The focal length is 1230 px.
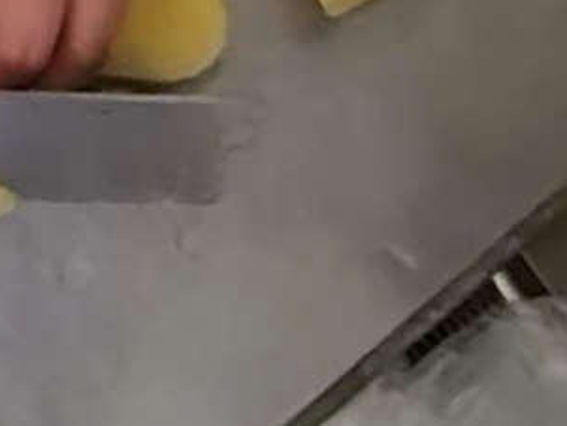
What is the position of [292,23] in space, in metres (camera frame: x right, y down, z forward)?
(0.004, -0.071, 0.460)

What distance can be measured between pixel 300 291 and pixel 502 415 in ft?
0.27

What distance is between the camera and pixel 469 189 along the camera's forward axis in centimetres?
45.5

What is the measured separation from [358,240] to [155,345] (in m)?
0.08

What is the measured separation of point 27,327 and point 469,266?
0.520ft

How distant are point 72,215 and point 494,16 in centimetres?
17.1

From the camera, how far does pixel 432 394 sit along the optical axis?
1.469 feet

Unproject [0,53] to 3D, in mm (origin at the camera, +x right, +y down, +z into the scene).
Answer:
(-88, -49, 375)

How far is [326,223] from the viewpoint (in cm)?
45.0

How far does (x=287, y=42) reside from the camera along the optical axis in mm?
457

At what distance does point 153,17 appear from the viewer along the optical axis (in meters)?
0.44

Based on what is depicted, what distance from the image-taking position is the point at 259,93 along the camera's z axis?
451 mm

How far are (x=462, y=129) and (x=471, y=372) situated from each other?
0.09 meters

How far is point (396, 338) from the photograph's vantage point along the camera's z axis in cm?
44.4

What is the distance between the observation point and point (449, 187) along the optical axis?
453mm

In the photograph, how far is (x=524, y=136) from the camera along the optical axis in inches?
18.09

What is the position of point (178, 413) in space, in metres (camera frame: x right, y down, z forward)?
(-0.036, 0.068, 0.424)

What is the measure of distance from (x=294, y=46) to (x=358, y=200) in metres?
0.06
